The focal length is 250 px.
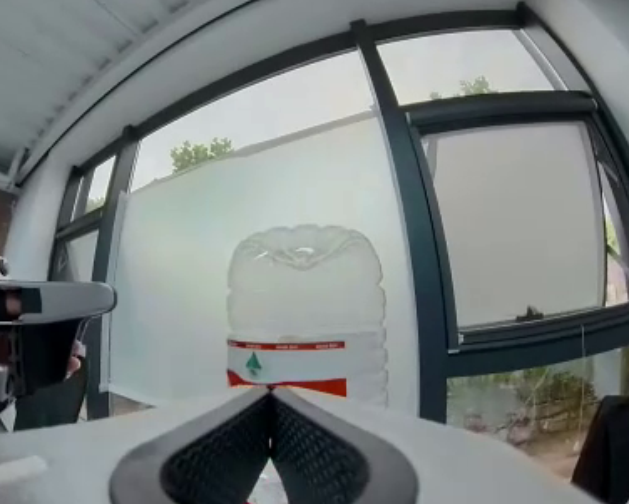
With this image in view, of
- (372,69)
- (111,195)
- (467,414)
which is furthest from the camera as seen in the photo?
(111,195)

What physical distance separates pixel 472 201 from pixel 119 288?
5.738ft

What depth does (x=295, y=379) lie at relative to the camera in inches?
10.19

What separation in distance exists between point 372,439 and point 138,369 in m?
1.445

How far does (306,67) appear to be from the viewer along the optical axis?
3.956ft

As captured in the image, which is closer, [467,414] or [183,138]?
[467,414]

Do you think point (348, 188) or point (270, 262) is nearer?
point (270, 262)

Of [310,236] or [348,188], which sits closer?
[310,236]

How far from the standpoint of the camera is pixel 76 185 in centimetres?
168.1

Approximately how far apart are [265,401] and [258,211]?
3.245ft

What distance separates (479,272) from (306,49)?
1.326 m

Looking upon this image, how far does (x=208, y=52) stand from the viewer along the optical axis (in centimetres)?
111.2

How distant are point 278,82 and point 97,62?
4.440 feet

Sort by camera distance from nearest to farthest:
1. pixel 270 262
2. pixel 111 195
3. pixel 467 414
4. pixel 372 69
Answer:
pixel 270 262
pixel 467 414
pixel 372 69
pixel 111 195

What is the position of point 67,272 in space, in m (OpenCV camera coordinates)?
(-1.964, 0.146, 1.469)

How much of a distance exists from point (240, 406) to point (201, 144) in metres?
1.491

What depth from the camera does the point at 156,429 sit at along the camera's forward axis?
0.200 ft

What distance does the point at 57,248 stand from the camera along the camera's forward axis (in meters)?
1.506

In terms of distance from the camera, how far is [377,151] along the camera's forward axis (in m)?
0.945

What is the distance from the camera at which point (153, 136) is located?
1474mm

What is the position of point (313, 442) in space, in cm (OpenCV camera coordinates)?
(0.2, 6.6, 7.6)

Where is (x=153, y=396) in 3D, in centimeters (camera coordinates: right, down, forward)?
(-77.0, 70.8, 97.5)

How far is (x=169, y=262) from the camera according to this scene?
3.675 feet
